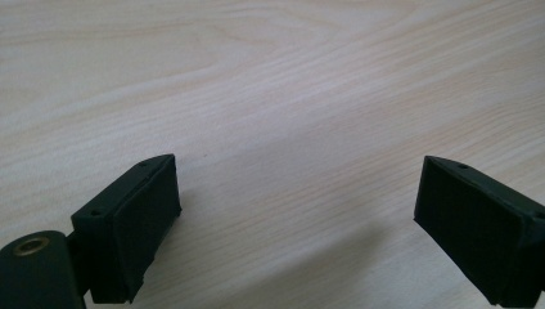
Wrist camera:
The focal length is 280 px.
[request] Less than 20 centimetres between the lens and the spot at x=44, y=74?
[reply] yes
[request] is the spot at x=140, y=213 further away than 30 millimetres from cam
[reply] yes
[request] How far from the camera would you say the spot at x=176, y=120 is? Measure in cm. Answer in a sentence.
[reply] Seen from the camera, the spot at x=176, y=120 lies at a depth of 11.7 centimetres.
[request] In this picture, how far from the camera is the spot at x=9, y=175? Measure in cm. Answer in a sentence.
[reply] From the lens, the spot at x=9, y=175 is about 10.0 centimetres away.
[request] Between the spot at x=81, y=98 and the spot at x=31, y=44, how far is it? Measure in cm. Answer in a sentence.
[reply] As the crow flies, the spot at x=31, y=44 to the spot at x=81, y=98 is 3.7 centimetres.
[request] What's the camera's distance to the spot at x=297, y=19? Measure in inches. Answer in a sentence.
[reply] From the viewpoint of this photo, the spot at x=297, y=19 is 5.9 inches away.
